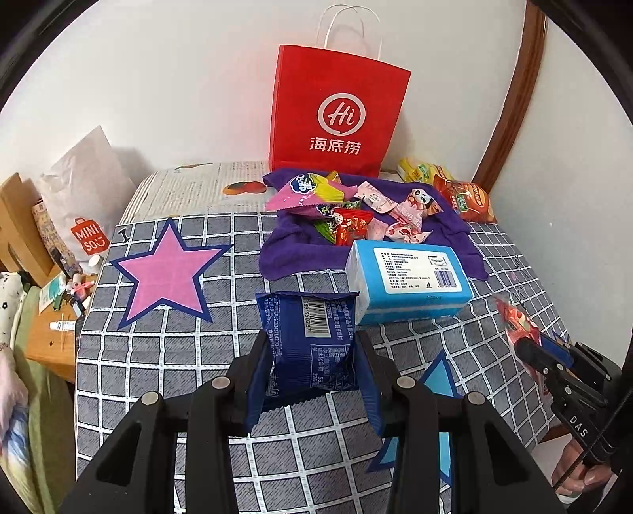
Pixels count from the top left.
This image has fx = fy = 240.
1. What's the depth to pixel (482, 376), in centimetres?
About 24.6 cm.
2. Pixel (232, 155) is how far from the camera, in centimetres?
Estimated at 48.3 cm.
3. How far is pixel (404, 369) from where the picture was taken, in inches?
About 9.9 in from the camera.
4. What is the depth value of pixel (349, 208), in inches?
Its depth is about 12.9 in.
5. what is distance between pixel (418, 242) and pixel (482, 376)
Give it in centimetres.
That's roughly 23.0 cm.
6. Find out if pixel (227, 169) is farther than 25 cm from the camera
Yes.
